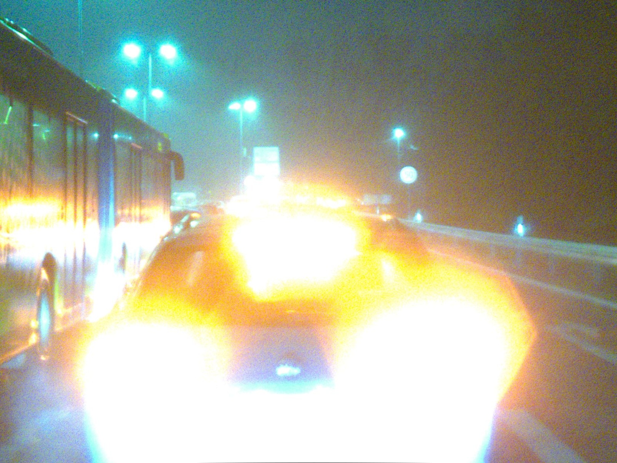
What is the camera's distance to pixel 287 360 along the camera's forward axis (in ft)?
16.8

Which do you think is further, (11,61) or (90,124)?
(90,124)

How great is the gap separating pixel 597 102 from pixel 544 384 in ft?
94.6

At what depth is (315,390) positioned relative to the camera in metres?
5.14

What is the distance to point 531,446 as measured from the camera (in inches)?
335

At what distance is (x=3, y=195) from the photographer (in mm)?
9174

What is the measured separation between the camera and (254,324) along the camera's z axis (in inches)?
205

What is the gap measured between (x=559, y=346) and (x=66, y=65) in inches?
243

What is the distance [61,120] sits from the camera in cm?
1163

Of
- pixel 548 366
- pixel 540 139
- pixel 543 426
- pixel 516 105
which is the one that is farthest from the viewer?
pixel 540 139

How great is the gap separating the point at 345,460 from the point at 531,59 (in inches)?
1822

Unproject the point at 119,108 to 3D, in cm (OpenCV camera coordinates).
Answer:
(-230, -148, 1607)

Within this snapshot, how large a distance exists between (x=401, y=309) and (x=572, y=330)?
11.6 m

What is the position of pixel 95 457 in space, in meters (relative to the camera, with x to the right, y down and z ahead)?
(-0.92, 0.97, 5.70)

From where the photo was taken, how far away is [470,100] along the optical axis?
75.7 metres

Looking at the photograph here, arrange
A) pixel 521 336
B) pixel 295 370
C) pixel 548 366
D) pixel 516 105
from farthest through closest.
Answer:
pixel 516 105 > pixel 521 336 > pixel 548 366 > pixel 295 370

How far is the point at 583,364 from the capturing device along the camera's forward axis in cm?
1304

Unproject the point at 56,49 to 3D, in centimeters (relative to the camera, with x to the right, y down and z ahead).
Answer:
(-241, -173, 1264)

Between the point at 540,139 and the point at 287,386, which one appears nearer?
the point at 287,386

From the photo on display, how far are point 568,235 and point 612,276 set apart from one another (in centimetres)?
1964

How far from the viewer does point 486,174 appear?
241 feet

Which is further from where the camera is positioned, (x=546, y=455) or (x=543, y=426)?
(x=543, y=426)

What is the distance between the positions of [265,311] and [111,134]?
1046 cm
